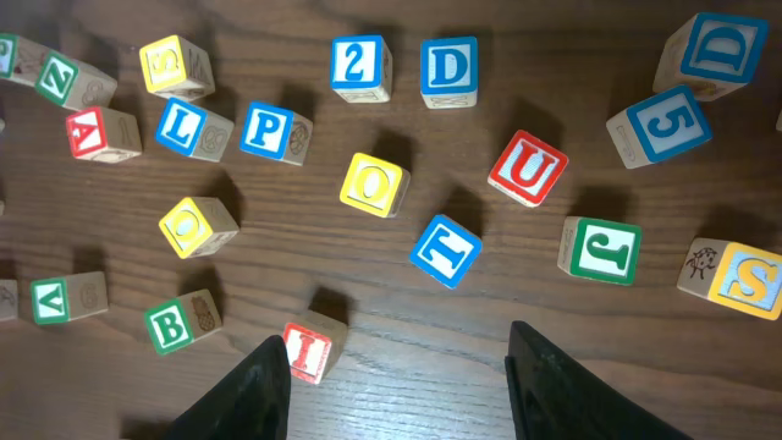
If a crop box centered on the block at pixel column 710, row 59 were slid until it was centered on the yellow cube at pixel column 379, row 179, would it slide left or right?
Left.
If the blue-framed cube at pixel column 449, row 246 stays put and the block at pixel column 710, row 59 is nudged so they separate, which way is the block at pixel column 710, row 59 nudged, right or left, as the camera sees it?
Right.
